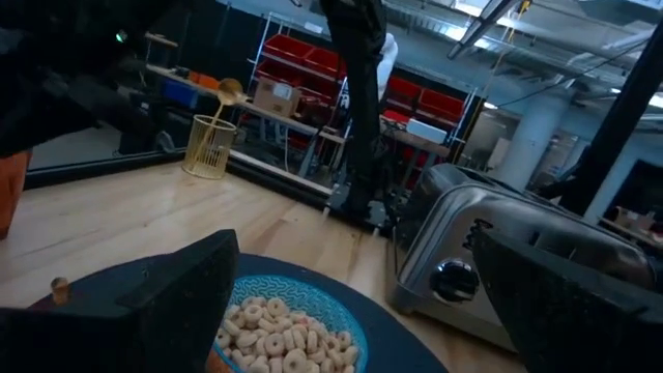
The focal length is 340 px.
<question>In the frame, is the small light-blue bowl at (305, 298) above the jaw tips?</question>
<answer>no</answer>
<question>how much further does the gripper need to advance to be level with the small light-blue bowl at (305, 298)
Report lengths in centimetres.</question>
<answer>15.2</answer>
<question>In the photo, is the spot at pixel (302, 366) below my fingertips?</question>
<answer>yes</answer>
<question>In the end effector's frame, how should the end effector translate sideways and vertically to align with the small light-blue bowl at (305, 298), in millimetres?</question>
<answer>left 36, then down 139</answer>
